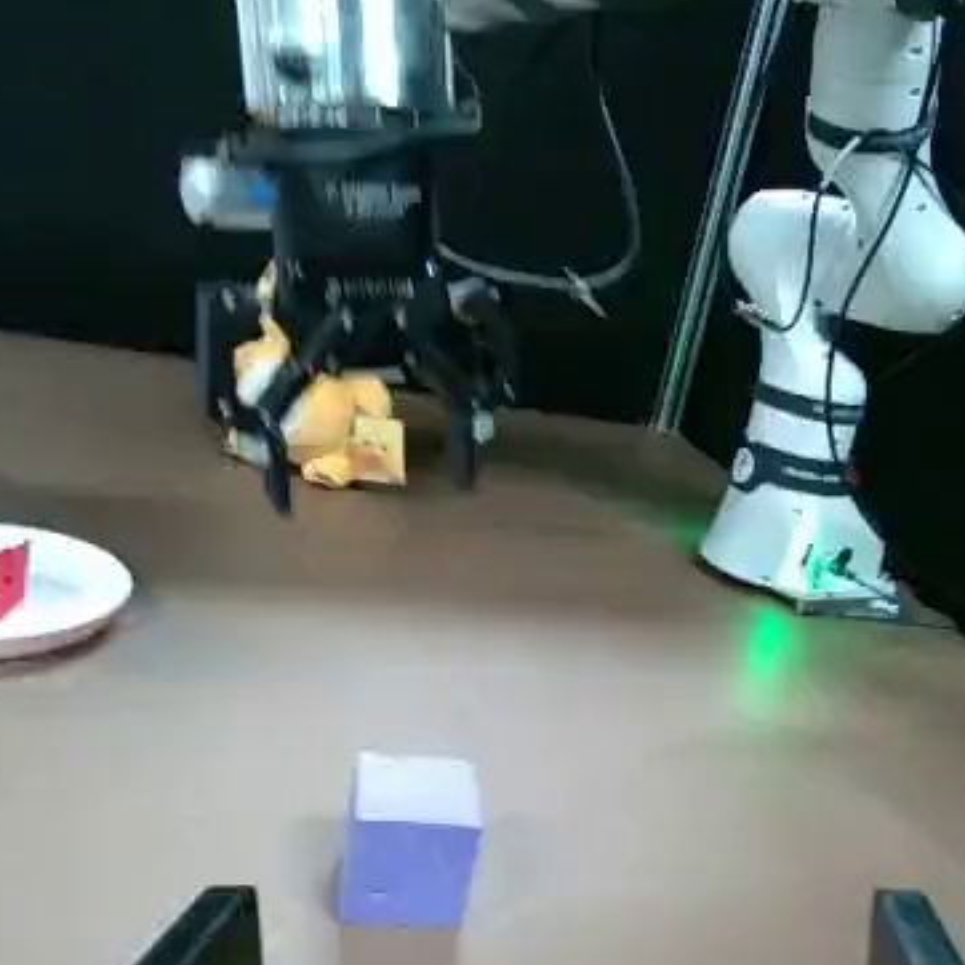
<question>How far past the fingertips, in the pointing direction, is the purple block seen at (411, 838)?
A) 31.0 centimetres
B) 14.7 centimetres</question>
<answer>A)</answer>
<question>The purple block seen at (411, 838) on the left side of the tool?
A) Yes
B) No</question>
<answer>A)</answer>
